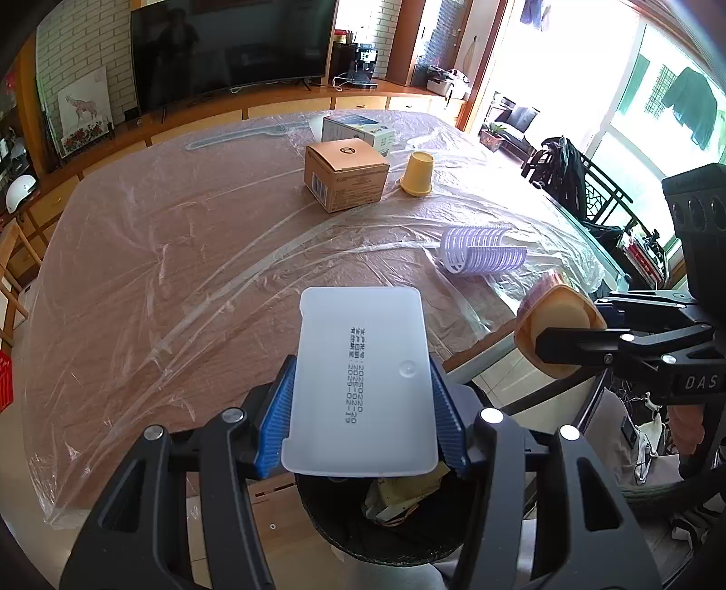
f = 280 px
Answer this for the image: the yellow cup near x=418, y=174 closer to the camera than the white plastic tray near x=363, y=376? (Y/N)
N.
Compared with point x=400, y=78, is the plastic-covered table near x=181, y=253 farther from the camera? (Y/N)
N.
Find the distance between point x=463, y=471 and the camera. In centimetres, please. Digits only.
6.2
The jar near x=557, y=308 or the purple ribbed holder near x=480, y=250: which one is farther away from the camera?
purple ribbed holder
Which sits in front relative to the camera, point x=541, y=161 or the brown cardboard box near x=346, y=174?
brown cardboard box near x=346, y=174
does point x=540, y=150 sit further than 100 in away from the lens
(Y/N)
N.
